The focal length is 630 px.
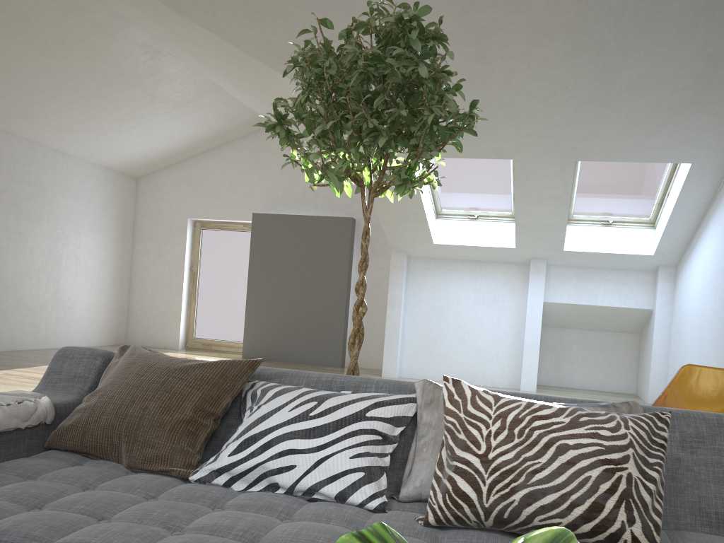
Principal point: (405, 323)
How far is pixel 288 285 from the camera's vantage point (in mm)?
9530

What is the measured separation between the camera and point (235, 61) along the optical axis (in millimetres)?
5999

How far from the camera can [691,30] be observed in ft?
14.7

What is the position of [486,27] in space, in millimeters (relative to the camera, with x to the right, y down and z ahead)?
(608, -2235, 4733)

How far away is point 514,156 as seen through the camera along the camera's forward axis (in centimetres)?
616

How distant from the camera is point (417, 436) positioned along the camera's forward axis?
1709mm

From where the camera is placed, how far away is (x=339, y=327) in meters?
9.36

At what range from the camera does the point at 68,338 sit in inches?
362

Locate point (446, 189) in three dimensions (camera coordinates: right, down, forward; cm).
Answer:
(50, -162, 759)

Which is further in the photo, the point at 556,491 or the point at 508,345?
the point at 508,345

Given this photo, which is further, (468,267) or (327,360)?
(327,360)

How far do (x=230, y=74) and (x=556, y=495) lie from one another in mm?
6743

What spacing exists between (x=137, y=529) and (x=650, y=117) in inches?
210

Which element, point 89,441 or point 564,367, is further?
point 564,367

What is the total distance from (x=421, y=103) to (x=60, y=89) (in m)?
6.74

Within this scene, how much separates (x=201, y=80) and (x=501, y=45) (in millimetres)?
4699

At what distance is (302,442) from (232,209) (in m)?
9.08

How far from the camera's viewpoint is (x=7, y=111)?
7.45 meters

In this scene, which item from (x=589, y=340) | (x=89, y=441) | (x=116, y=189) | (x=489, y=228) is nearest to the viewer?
(x=89, y=441)

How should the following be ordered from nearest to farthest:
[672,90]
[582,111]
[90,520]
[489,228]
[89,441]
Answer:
[90,520]
[89,441]
[672,90]
[582,111]
[489,228]

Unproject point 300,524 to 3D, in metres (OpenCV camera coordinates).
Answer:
(-0.23, 0.44, 1.39)

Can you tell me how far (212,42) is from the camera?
5609 millimetres

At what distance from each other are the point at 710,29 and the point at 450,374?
16.8 ft
